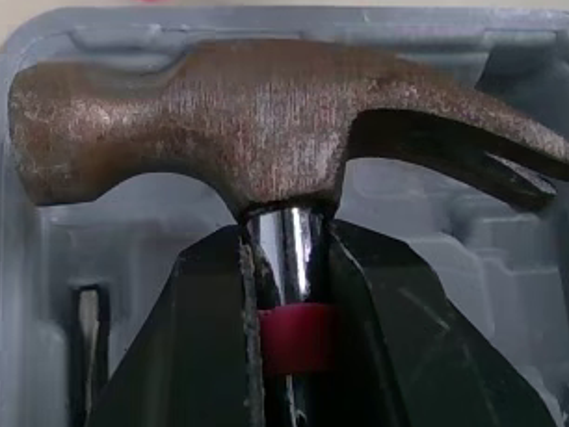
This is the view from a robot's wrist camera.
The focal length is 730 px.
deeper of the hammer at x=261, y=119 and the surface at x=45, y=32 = surface at x=45, y=32
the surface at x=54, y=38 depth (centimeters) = 12.5
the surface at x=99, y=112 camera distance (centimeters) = 9.4
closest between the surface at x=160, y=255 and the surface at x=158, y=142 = surface at x=158, y=142
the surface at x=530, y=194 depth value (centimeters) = 10.8
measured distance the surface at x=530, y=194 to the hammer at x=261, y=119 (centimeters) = 4.1
